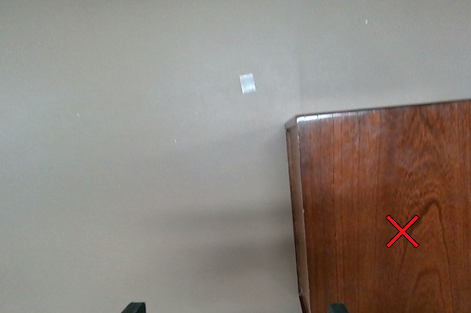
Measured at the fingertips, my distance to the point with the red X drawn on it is 281 mm.
